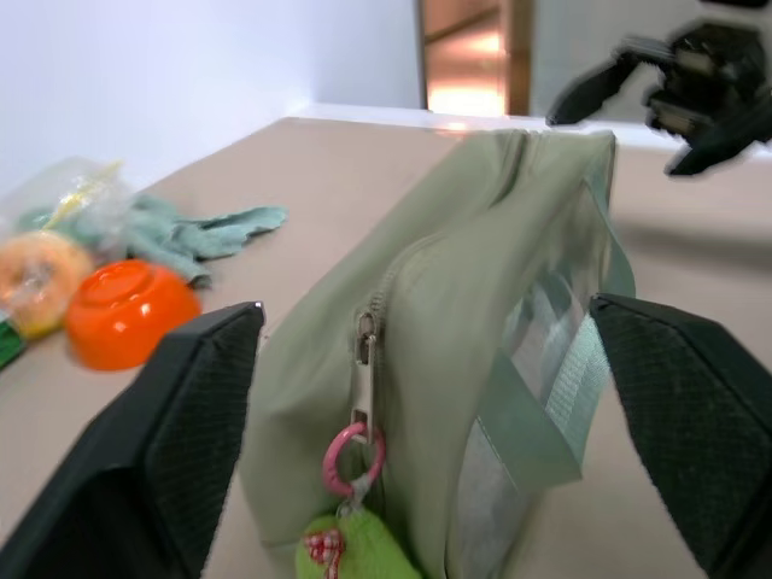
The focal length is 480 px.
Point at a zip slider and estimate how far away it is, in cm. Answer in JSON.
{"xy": [366, 322], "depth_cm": 13.4}
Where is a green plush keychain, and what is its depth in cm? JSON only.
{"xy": [344, 545], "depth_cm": 13.7}
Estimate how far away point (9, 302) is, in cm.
36.9
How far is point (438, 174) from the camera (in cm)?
20.3
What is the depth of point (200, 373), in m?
0.070
